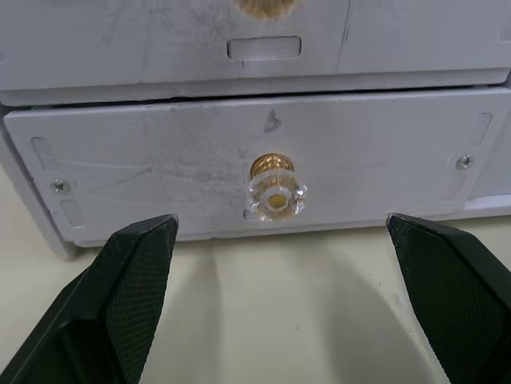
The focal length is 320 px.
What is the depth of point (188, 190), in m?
0.103
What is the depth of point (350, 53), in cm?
8.3
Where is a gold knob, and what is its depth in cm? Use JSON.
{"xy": [275, 198], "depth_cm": 9.4}
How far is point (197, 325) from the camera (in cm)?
10.0
